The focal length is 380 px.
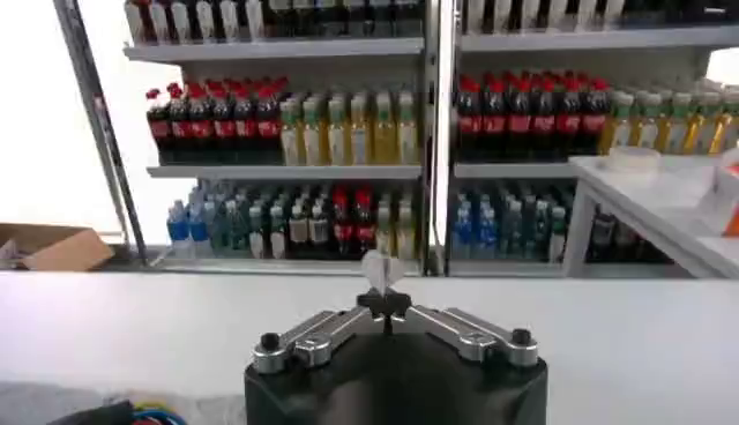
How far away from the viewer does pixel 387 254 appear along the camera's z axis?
1.279 m

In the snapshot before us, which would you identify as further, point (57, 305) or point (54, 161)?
point (54, 161)

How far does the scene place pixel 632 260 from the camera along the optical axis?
4.013 ft

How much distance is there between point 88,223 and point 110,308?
2.164m

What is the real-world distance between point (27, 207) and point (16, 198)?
6.8 cm

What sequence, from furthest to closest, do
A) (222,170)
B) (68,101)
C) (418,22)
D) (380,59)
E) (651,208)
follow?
1. (68,101)
2. (380,59)
3. (222,170)
4. (418,22)
5. (651,208)

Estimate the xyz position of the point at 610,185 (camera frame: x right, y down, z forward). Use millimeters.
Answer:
(485, -70, 778)

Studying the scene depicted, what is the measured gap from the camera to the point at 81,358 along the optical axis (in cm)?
35.2

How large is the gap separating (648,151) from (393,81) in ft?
2.899

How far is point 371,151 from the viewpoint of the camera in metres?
1.191

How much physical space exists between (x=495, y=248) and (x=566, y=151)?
36.7 centimetres

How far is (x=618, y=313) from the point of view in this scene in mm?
394

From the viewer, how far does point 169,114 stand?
120.7 cm

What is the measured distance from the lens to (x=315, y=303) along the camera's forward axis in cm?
42.3

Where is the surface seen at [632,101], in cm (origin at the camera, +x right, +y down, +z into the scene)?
(73.4, -33.6, 107.4)

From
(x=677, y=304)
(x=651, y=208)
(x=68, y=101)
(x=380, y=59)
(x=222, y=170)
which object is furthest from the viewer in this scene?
(x=68, y=101)

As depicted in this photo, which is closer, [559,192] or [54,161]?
[559,192]

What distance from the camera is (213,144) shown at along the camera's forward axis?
122.9 centimetres

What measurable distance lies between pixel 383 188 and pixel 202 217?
2.105 ft

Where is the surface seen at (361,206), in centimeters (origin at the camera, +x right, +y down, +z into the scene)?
(-3.9, -4.3, 124.4)

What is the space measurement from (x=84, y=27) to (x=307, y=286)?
1093 millimetres

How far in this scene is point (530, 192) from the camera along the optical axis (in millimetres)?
1320

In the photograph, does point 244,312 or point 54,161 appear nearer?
point 244,312
